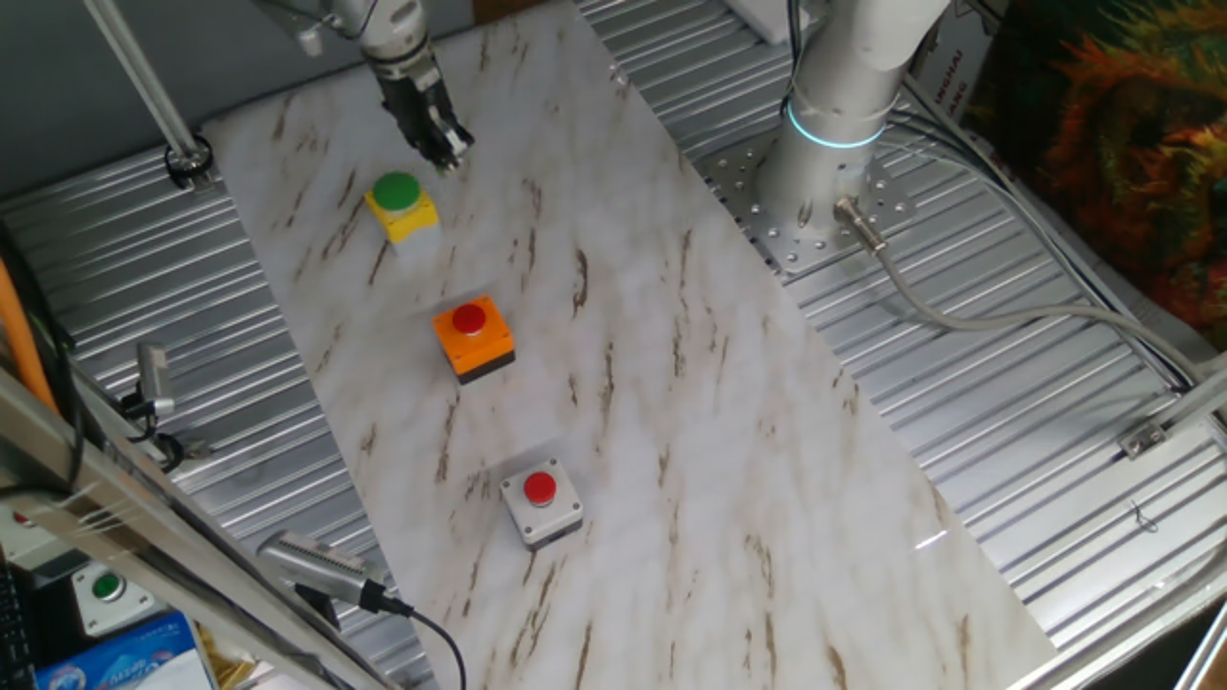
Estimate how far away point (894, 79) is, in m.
1.01
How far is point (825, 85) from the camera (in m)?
1.02
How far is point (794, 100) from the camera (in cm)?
108.8
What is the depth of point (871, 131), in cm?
108.3
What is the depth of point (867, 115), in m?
1.05
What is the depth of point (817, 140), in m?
1.09
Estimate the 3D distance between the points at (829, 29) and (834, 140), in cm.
14.9
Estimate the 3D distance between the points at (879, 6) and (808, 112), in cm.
19.2
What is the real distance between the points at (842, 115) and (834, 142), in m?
0.05
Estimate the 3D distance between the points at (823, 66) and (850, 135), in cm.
10.4
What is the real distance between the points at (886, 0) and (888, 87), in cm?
14.9
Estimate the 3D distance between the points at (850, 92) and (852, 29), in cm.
9.1
